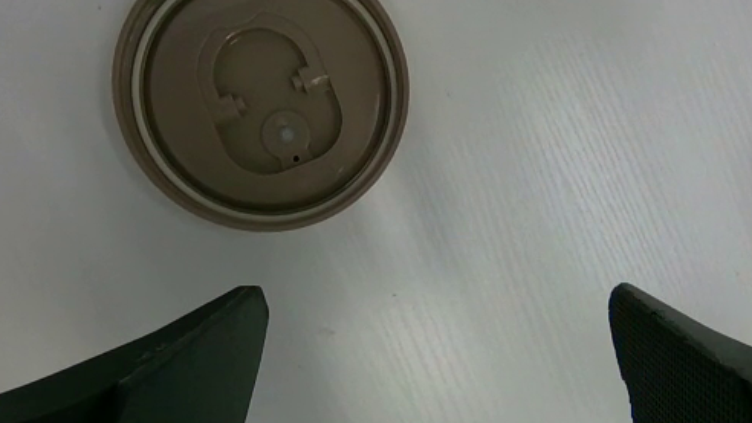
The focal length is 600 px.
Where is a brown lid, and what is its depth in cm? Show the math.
Location: (262, 63)
Edge pixels: (127, 19), (394, 152)
Apparent span = sqrt((394 - 127)**2 + (152 - 19)**2) = 298 px
Real span ~ 11.8 cm
Distance = focal length * real span / apparent span = 600 * 11.8 / 298 = 23.8 cm
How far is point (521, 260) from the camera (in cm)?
28.2
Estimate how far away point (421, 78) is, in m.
0.267
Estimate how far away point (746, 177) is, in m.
0.300
